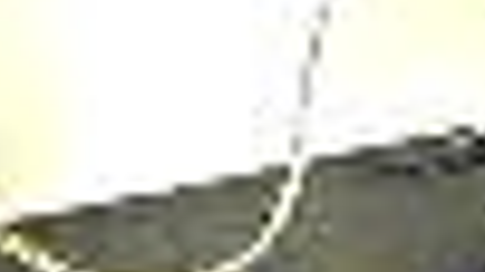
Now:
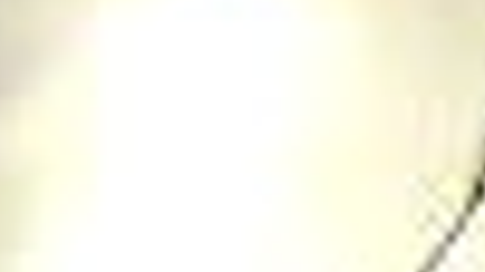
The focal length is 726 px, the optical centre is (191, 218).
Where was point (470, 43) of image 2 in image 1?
out of view
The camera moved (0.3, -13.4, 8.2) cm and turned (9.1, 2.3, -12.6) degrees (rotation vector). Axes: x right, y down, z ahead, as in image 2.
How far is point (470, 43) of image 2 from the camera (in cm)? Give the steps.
Same point in image 1: out of view, so can't triangulate
Estimated depth ≈ 39.2 cm
